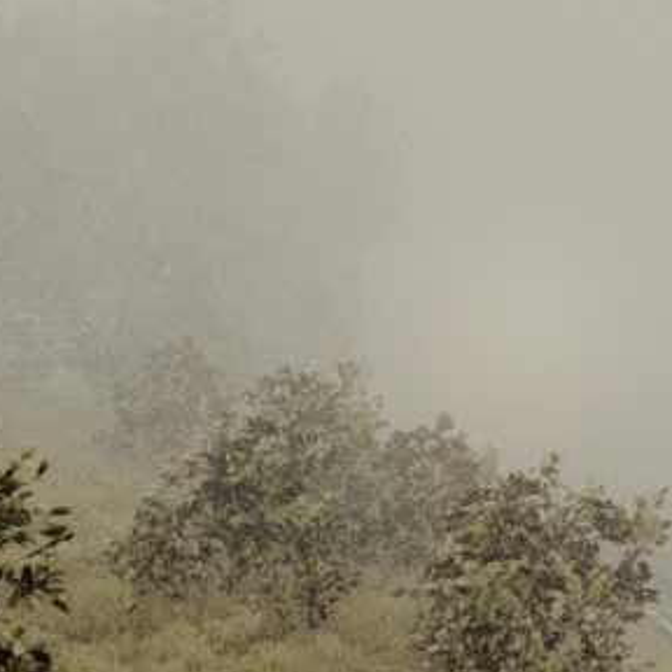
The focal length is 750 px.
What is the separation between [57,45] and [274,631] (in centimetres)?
2940

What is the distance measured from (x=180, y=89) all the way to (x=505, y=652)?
28.8 metres

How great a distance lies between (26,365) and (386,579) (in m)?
22.5

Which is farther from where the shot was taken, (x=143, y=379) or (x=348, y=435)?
(x=143, y=379)

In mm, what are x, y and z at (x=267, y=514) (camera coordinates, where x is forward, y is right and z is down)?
(9482, -841, 2347)

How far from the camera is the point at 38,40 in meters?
32.3

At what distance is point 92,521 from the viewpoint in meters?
12.6

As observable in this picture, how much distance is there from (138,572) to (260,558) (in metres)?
1.43

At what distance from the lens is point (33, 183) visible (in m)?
29.8

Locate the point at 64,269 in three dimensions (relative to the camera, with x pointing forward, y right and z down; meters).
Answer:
(31.28, -10.25, -2.18)

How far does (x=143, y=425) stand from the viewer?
21.0 meters

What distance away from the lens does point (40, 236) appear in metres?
29.5

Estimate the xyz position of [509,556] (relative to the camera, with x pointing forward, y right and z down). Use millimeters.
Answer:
(7549, 1869, 2388)

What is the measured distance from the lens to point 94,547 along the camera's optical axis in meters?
11.3

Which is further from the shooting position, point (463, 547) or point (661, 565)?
point (661, 565)

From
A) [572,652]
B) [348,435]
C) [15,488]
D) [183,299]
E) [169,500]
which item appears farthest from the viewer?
[183,299]

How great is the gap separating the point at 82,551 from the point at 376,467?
4.80 meters

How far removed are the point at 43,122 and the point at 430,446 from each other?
21.4 metres

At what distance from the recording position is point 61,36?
3203 centimetres

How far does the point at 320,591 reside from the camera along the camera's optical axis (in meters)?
9.23

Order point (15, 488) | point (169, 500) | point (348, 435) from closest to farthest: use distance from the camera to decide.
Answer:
point (15, 488)
point (169, 500)
point (348, 435)
